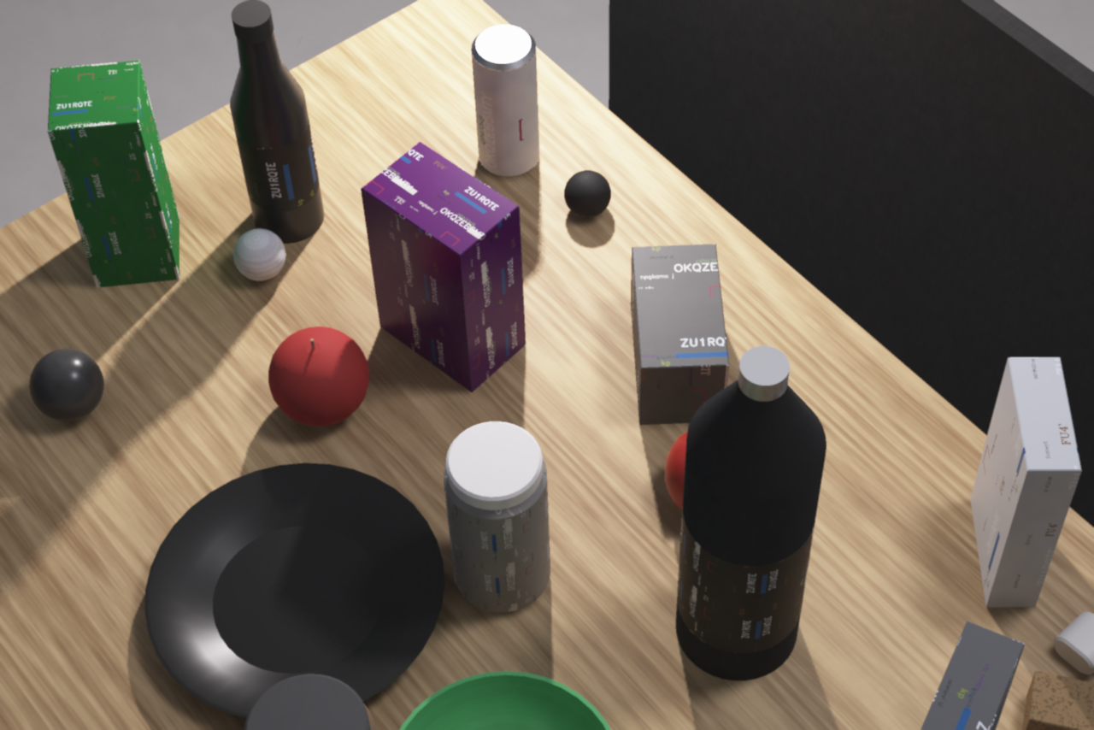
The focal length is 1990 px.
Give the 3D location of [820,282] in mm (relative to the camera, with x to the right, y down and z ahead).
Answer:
(277, -83, 2011)

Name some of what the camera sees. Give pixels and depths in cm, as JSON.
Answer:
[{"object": "can", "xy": [506, 100], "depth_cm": 163.1}]

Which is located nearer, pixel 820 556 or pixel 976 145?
pixel 820 556

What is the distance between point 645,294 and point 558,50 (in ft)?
4.265

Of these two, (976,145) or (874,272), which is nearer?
(976,145)

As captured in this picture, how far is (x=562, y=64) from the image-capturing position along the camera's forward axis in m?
2.754

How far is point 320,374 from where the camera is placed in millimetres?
1500

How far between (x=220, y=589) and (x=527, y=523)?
254mm

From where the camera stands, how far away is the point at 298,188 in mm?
1623

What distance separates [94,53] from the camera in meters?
2.788

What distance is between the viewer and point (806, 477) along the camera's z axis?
4.034ft

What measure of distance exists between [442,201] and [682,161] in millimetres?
686

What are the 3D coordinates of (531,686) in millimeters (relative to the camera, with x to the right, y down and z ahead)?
(-11, 220, 1358)

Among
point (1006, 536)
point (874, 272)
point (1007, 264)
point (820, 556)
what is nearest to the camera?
point (1006, 536)

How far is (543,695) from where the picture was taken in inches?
53.51

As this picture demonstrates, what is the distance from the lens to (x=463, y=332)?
1.511 meters

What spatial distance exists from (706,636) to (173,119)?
61.32 inches

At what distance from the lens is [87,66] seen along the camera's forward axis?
1.538 meters
